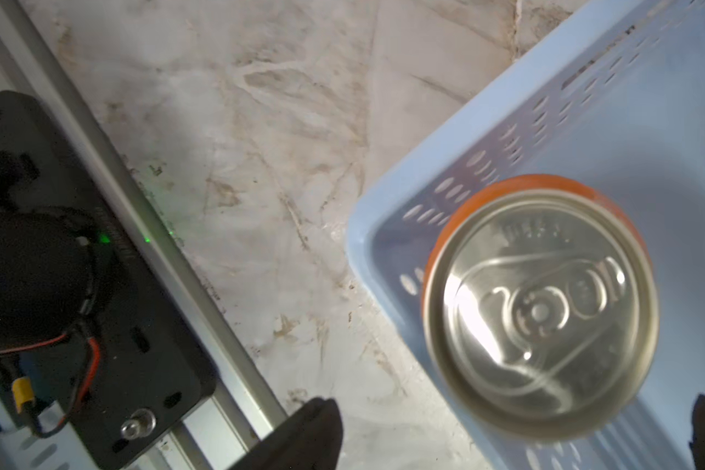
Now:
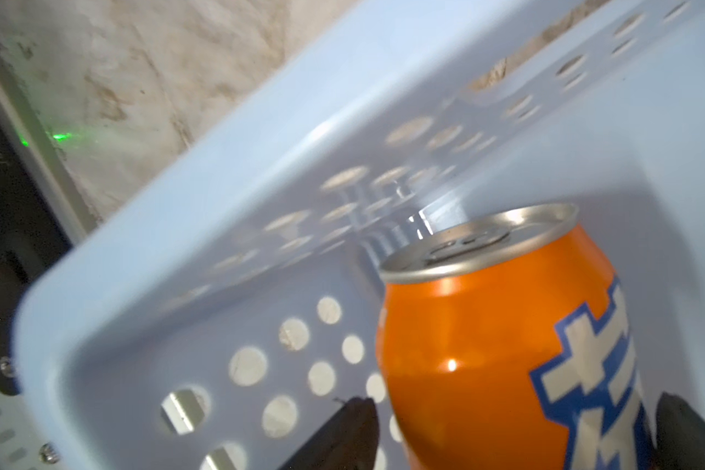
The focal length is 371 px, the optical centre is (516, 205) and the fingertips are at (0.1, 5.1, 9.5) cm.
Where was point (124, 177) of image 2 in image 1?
[236, 248]
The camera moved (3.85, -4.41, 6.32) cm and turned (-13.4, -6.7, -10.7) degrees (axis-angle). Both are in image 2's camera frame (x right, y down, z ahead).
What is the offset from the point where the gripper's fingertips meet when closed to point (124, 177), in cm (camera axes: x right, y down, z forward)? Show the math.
Match in image 1: (236, 248)
Lens distortion: small
Without the rotation = (236, 248) rotated by (13.4, 6.7, 10.7) degrees = (300, 115)
Shift in x = 300 - 124 = 176 px
Pixels from centre = 300 - 516 = -216 px
Depth = (focal length × move right - pixels from centre × move ahead) / shift = (371 × 3.85 - (-216) × 6.32) / 176 = (1428.35 - (-1365.12)) / 176 = 2793.47 / 176 = 15.9 cm
Right of the camera = (x - centre x) × depth / focal length = (124 - 516) × 15.9 / 371 = -16.8 cm
Down from the camera = (y - centre y) × depth / focal length = (177 - 205) × 15.9 / 371 = -1.2 cm
From the fingertips = (right, down, depth) - fingertips = (-16.8, -1.2, 15.9) - (0.1, 5.1, 9.5) = (-16.9, -6.3, 6.4) cm
Between the fingers? no
